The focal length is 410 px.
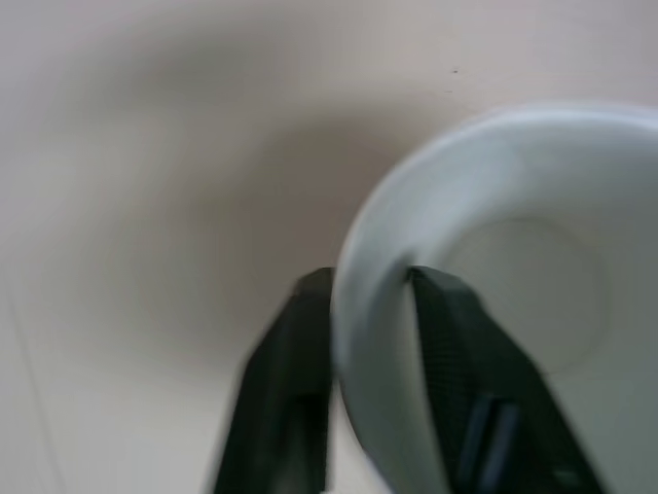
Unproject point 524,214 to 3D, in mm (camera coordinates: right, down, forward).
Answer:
(54, -9, 112)

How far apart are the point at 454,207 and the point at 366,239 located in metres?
0.04

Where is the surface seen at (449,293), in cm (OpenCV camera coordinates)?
(2.3, 0.9, 7.8)

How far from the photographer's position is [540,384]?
2.44 inches

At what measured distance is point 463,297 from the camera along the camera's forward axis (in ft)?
0.25

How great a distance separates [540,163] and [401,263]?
1.49 inches

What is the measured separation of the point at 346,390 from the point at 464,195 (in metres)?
0.05

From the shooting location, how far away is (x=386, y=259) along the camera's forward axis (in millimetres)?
92

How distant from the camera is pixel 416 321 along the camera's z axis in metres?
0.08

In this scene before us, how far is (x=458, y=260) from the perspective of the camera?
123 mm

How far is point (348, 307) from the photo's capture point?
81mm

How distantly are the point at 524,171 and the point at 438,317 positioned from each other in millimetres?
40

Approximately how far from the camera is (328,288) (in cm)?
7.8

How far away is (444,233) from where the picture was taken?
0.12 meters

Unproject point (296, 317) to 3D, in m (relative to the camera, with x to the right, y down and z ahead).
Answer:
(-0.006, 0.012, 0.071)

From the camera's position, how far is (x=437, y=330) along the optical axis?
0.255 ft
